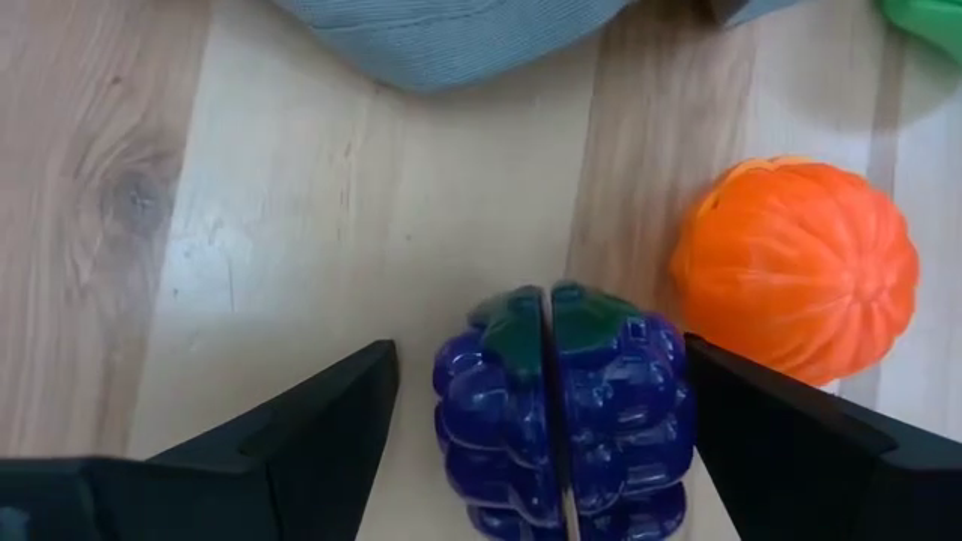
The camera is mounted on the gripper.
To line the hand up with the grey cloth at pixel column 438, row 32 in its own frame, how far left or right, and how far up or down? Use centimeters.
1.9 centimeters to the left and 6.8 centimeters up

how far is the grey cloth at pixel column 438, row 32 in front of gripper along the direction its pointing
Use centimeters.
0.8 centimeters

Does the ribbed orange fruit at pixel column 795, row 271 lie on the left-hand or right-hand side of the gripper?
right

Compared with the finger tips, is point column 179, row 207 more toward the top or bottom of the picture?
top

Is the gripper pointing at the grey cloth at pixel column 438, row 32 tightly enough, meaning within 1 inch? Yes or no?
no

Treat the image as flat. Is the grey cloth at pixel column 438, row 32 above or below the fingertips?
above

